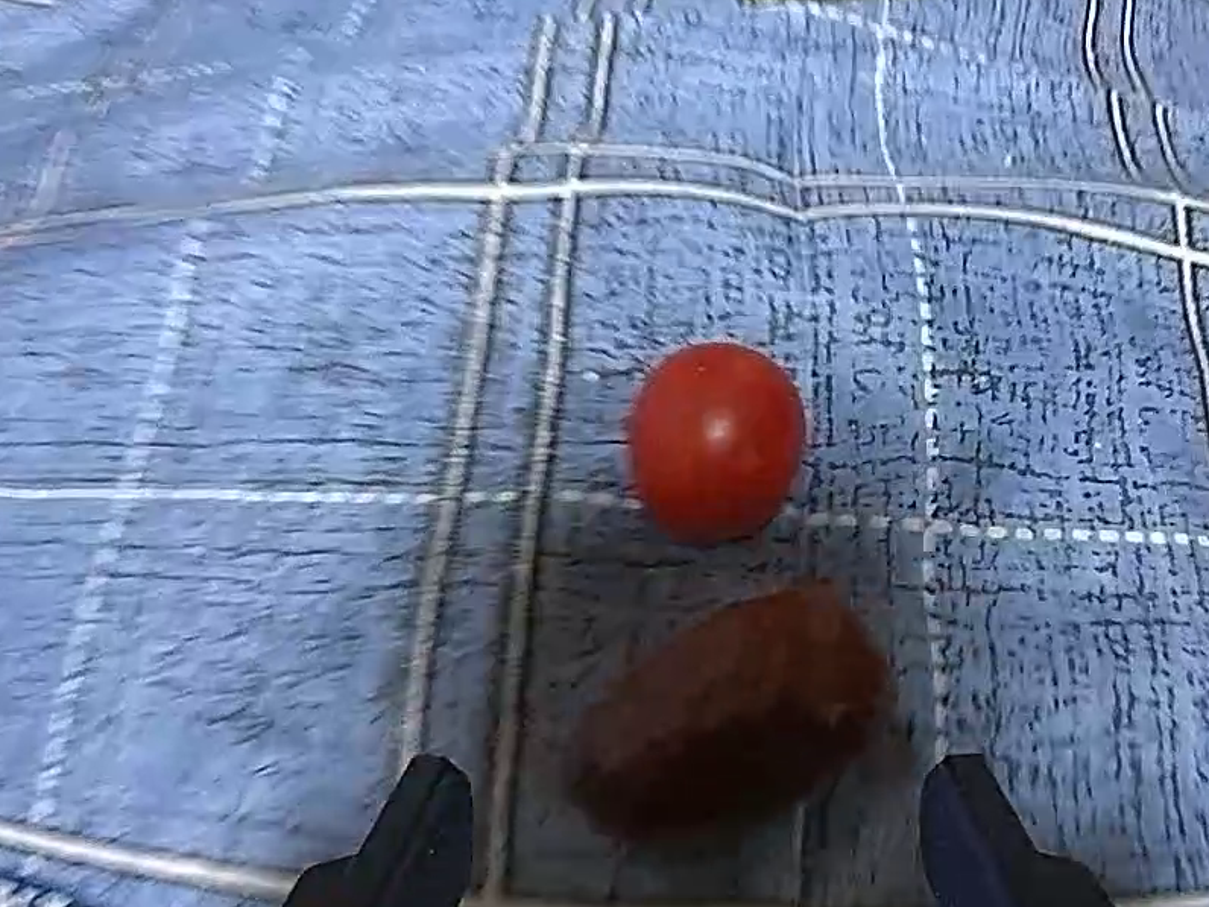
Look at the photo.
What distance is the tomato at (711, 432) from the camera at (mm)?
144 mm.
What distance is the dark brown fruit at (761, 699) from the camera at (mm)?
121 mm.
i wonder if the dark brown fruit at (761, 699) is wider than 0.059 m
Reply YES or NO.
NO.
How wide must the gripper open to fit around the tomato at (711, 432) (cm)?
2.8 cm.
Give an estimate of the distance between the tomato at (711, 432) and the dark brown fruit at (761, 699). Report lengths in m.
0.044 m.
